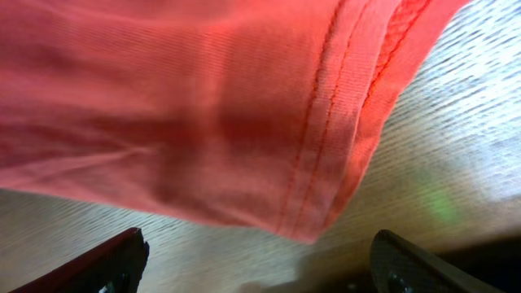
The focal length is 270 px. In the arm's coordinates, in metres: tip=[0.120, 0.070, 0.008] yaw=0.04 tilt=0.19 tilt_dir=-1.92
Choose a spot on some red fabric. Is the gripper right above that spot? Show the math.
Red fabric: pixel (196, 109)
Spot straight below the gripper: (261, 207)
Gap right in the image ≈ -0.022 m
Gap up in the image ≈ 0.043 m
Image right, in the arm's axes = (cos(yaw), sin(yaw)) = (cos(0.04), sin(0.04)) = (0.999, 0.040)
Image up, in the arm's axes = (-sin(yaw), cos(yaw)) = (-0.040, 0.999)
Move = gap right · image right + gap up · image up = -0.022 · (0.999, 0.040) + 0.043 · (-0.040, 0.999) = (-0.024, 0.042) m
New position = tip + move = (0.120, 0.070) + (-0.024, 0.042) = (0.096, 0.112) m
Distance to move = √((-0.024)² + 0.042²) = 0.048 m
Lined up (within 0.02 m)? 0.048 ≥ 0.02, so no
